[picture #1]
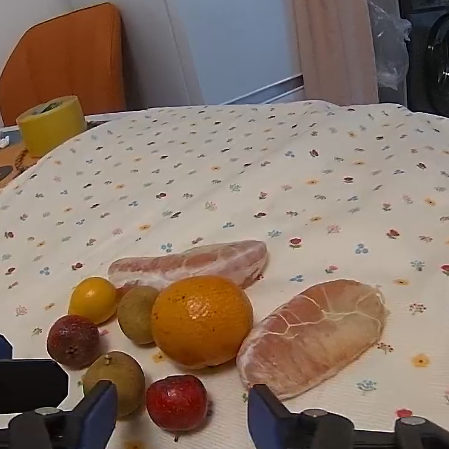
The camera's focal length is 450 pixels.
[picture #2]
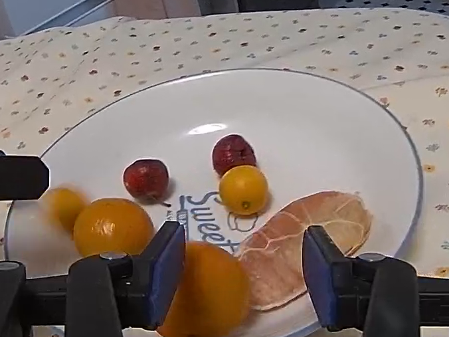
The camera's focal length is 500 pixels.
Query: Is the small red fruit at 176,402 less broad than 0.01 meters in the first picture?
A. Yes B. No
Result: B
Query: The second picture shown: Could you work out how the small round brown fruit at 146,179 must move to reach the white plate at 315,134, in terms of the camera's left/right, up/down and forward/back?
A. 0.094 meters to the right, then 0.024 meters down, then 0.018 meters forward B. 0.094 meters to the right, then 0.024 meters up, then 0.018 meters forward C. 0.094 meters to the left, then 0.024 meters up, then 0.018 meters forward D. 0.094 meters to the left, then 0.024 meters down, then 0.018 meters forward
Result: B
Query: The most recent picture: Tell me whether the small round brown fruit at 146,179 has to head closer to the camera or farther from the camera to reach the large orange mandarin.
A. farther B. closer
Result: B
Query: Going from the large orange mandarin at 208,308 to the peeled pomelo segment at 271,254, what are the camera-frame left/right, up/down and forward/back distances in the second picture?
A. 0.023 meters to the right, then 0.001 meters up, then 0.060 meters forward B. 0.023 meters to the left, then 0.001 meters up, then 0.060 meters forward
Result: A
